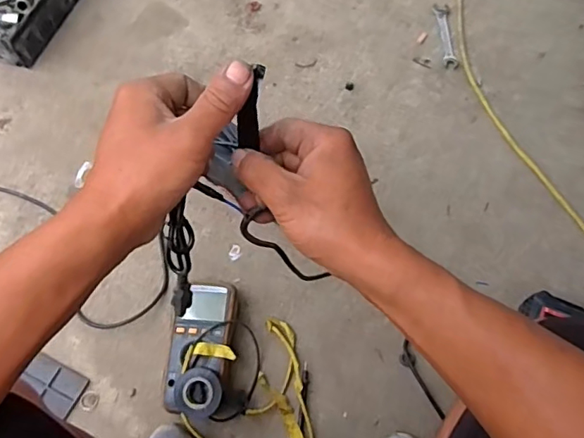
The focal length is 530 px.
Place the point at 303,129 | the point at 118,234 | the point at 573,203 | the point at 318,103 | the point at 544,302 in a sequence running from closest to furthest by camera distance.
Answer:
the point at 118,234
the point at 303,129
the point at 544,302
the point at 573,203
the point at 318,103

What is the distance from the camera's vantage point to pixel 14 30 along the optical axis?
2.819ft

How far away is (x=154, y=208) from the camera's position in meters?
0.313

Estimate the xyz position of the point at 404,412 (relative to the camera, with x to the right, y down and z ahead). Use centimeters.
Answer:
(15.0, 25.8, 69.8)

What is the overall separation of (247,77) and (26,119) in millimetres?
695

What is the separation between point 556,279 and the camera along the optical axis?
75.8 centimetres

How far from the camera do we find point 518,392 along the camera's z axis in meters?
0.304

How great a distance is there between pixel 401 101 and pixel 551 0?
14.00 inches

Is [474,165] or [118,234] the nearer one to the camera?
[118,234]

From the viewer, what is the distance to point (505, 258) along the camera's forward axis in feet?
2.603

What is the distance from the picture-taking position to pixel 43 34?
90.4 centimetres

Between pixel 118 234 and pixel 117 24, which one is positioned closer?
pixel 118 234

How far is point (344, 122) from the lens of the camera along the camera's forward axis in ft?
2.906

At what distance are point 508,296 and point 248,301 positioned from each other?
1.264 feet

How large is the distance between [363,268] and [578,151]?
676 mm

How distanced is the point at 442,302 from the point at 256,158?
0.506ft

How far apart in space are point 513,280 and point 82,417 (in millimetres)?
638

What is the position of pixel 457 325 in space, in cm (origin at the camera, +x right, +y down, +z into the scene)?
(10.0, 6.5, 31.5)

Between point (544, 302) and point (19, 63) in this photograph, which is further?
point (19, 63)

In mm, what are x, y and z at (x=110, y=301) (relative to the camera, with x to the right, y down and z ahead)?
(-261, 120, 775)

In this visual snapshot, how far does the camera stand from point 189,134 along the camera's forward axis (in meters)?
0.313

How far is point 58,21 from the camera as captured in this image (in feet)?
3.048

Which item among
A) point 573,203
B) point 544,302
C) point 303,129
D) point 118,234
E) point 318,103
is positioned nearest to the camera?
point 118,234
